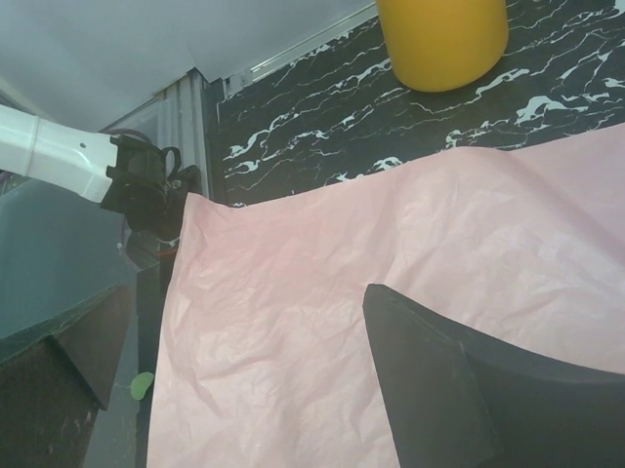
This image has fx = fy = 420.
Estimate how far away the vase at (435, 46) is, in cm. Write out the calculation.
Physical size: about 12.0 cm
Opposite edges: (387, 46), (506, 46)
Size in pixels = 506 - 387 = 119 px
Depth = focal length * physical size / size in pixels = 420 * 12.0 / 119 = 42.4 cm
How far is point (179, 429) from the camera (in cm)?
42.8
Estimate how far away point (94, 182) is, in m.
0.462
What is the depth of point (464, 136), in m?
0.440
